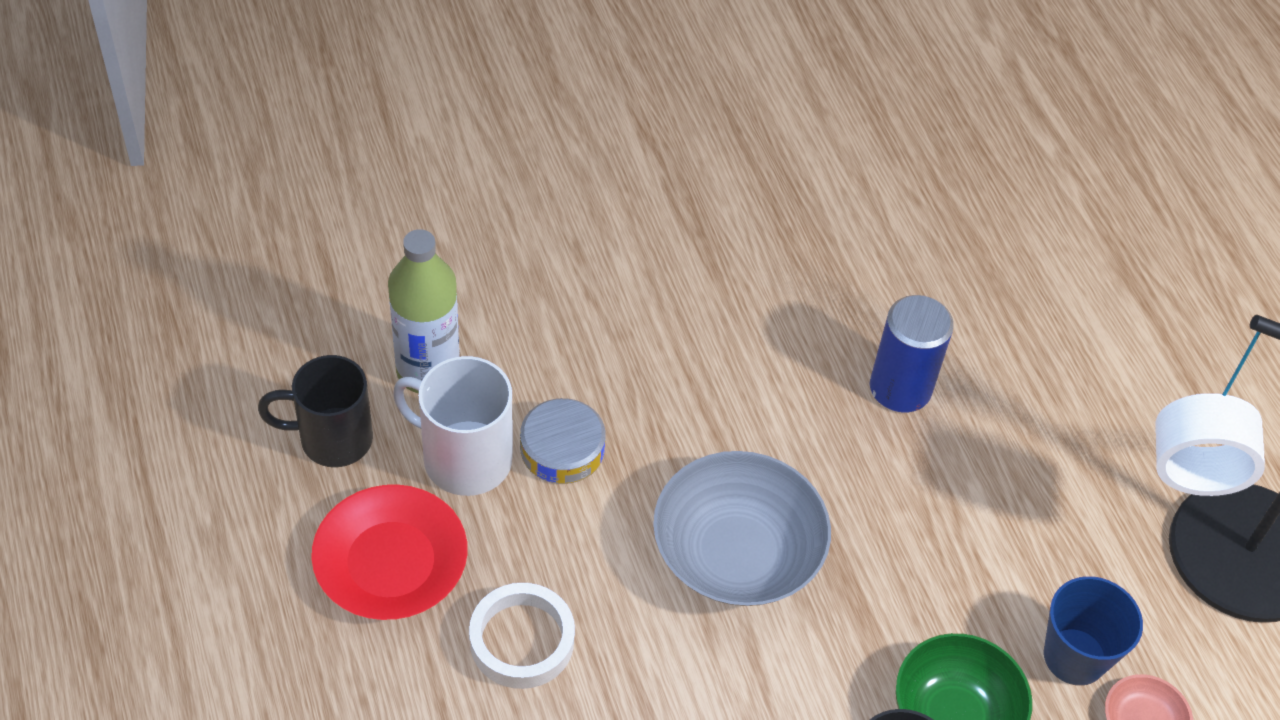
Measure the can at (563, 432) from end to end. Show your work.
Actual size ≈ 8.8 cm
Edges: (563, 398), (563, 483)
Size in the image = 483 - 398 = 85 px
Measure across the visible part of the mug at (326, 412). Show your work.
Actual size ≈ 10.5 cm
Edges: (296, 373), (361, 457)
Size in the image = sqrt((361 - 296)^2 + (457 - 373)^2) = 106 px
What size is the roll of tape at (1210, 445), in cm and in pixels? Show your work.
Actual size ≈ 8.9 cm
Edges: (1156, 445), (1262, 445)
Size in the image = 1262 - 1156 = 106 px
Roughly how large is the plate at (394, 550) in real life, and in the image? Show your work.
Actual size ≈ 14.6 cm
Edges: (313, 567), (465, 536)
Size in the image = sqrt((465 - 313)^2 + (567 - 536)^2) = 155 px
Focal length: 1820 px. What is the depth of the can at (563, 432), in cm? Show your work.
Distance = focal length * actual size / size in the image = 1820 * 8.8 / 85 = 188.4 cm
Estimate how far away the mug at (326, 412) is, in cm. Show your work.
Distance = focal length * actual size / size in the image = 1820 * 10.5 / 106 = 180.3 cm
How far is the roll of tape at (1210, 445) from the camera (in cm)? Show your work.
Distance = focal length * actual size / size in the image = 1820 * 8.9 / 106 = 152.8 cm
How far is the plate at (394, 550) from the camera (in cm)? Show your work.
Distance = focal length * actual size / size in the image = 1820 * 14.6 / 155 = 171.4 cm
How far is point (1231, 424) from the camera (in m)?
1.592
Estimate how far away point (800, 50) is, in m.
2.184
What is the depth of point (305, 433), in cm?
177.4
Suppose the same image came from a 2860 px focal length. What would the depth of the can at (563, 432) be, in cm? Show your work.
Distance = focal length * actual size / size in the image = 2860 * 8.8 / 85 = 296.1 cm
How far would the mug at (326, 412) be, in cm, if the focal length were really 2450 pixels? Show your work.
Distance = focal length * actual size / size in the image = 2450 * 10.5 / 106 = 242.7 cm
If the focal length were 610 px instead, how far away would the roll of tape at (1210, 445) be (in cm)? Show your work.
Distance = focal length * actual size / size in the image = 610 * 8.9 / 106 = 51.2 cm
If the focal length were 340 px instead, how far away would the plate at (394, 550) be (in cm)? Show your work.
Distance = focal length * actual size / size in the image = 340 * 14.6 / 155 = 32.0 cm
